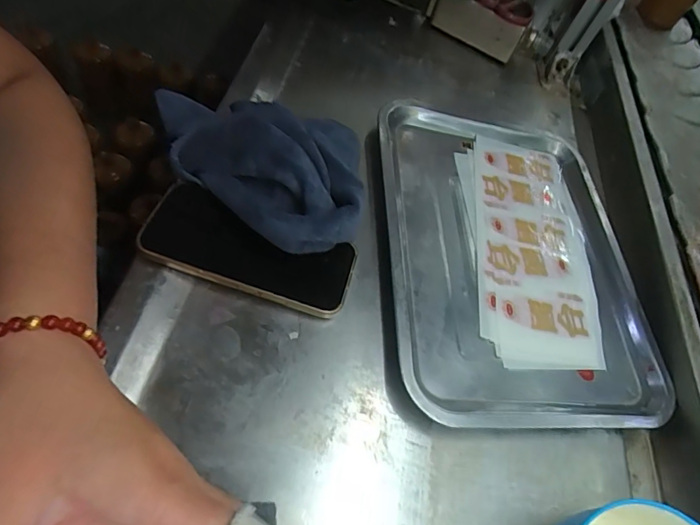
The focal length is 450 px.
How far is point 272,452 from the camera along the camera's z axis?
30.1 cm

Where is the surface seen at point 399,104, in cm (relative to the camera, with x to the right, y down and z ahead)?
(5.5, -17.3, 49.5)

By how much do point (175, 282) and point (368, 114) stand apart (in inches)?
11.86

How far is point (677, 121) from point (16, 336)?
796mm

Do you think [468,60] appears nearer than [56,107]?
No

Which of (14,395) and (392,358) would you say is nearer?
(14,395)

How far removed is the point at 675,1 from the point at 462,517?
3.287ft

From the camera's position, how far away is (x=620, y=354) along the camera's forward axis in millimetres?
411

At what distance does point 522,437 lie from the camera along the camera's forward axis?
0.35 meters

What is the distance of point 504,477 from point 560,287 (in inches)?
7.89

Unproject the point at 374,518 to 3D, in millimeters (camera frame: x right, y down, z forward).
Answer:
(17, 167, 293)

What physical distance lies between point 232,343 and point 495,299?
235 millimetres

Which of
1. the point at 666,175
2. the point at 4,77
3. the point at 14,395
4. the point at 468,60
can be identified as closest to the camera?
the point at 14,395

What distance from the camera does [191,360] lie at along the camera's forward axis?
1.056 feet

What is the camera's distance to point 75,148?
30.4 centimetres

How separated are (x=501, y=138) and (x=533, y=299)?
219 mm

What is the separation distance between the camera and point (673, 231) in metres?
0.49

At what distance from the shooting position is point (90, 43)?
1.12 m

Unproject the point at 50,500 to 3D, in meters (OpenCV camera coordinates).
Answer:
(-0.100, 0.080, 0.160)

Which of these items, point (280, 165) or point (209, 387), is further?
point (280, 165)

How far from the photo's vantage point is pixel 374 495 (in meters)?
0.30

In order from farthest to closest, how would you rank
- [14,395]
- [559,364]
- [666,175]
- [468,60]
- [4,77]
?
[468,60] → [666,175] → [559,364] → [4,77] → [14,395]

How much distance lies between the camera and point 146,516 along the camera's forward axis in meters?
0.17
